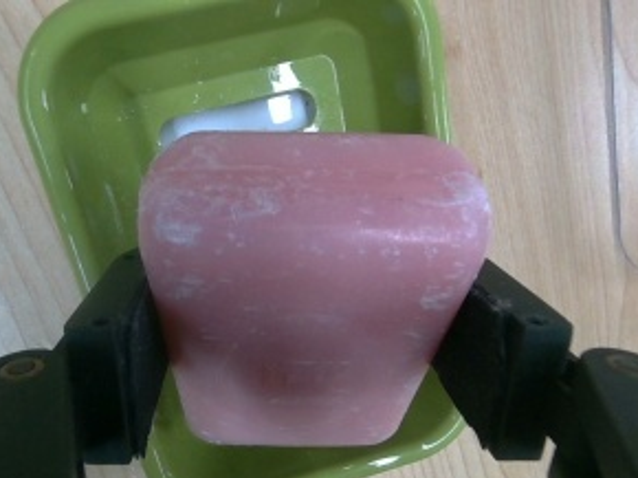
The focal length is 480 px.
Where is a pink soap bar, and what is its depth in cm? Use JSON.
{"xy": [313, 232], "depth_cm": 6.5}
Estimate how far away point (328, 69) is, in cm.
12.9
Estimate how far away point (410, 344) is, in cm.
7.8
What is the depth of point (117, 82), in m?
0.11
